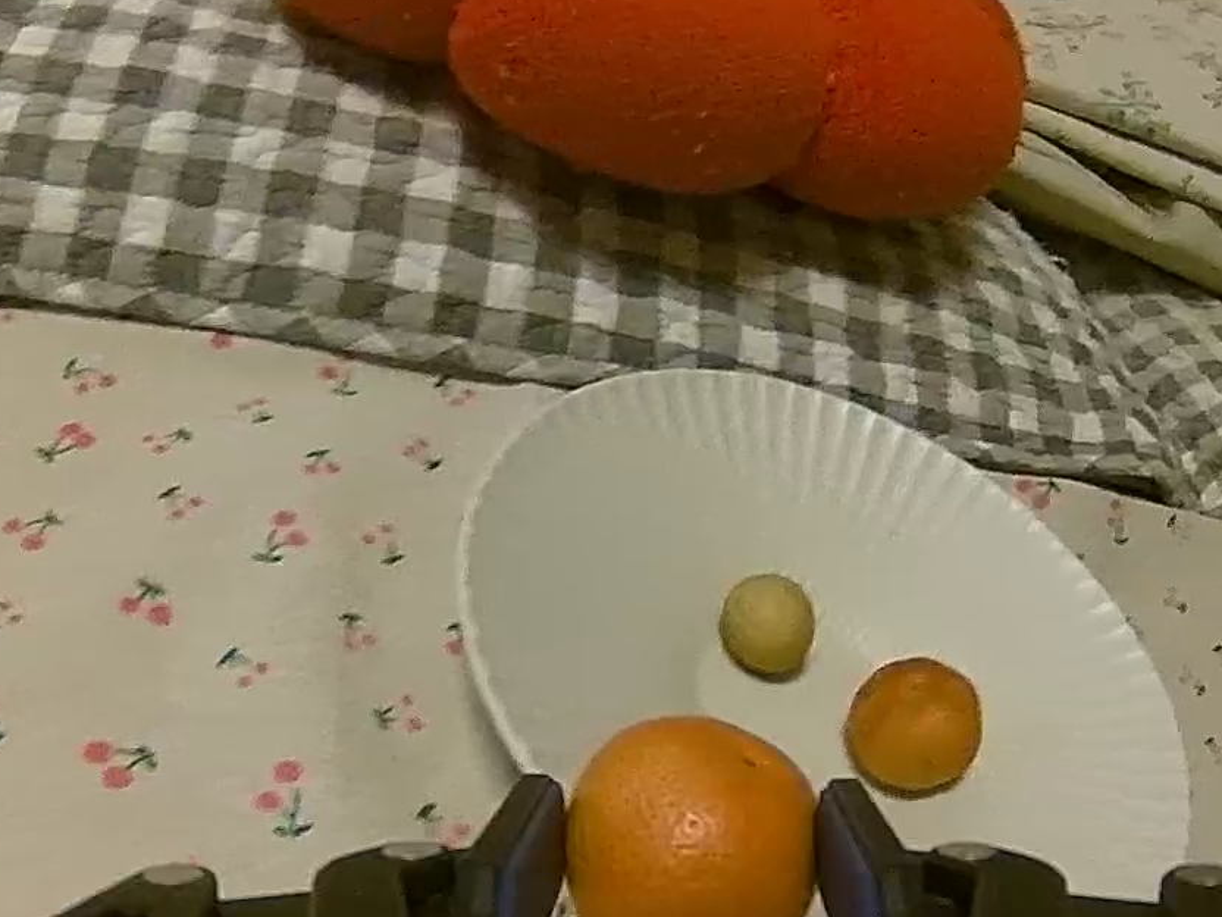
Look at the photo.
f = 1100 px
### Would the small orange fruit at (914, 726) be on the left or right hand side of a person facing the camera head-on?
Left

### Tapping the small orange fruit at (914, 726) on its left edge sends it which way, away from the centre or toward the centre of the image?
Away from the centre

